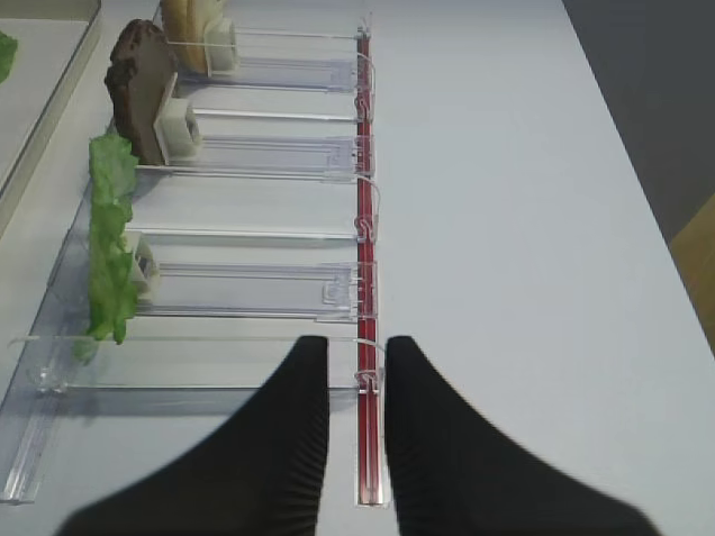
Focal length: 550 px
- camera to the red strip near x=362, y=223 distance pls
(Unit: centimetres) Leave out the unit.
= 36.7
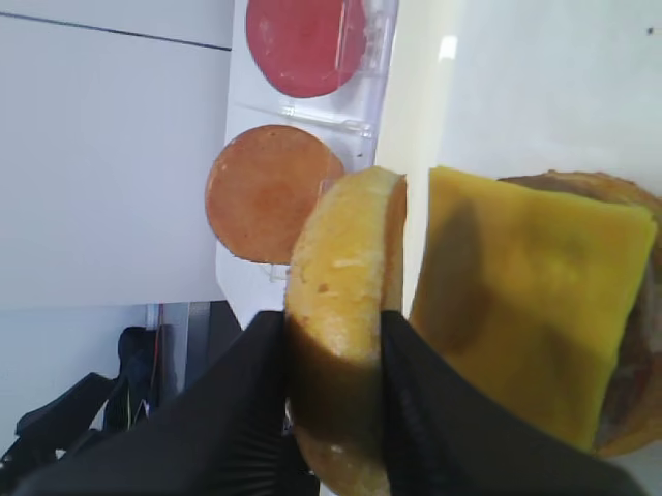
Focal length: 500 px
- camera to the cheese slice near x=528, y=311 distance pls
(Unit: centimetres) Leave out the unit.
= 15.2
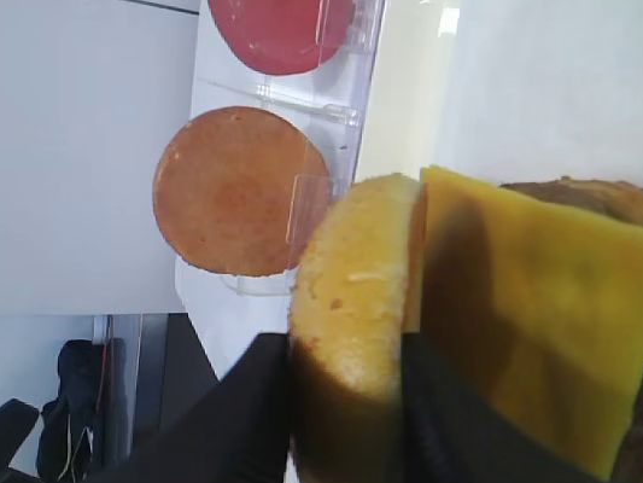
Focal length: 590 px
- camera to the point at x=456, y=287 distance pls
(Unit: centimetres) Leave out the unit.
= 17.1
